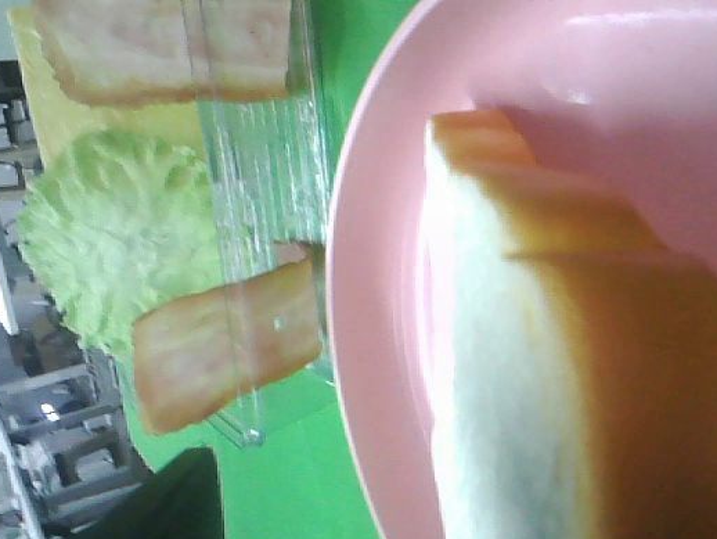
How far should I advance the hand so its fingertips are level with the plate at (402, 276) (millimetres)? Approximately 110 mm.
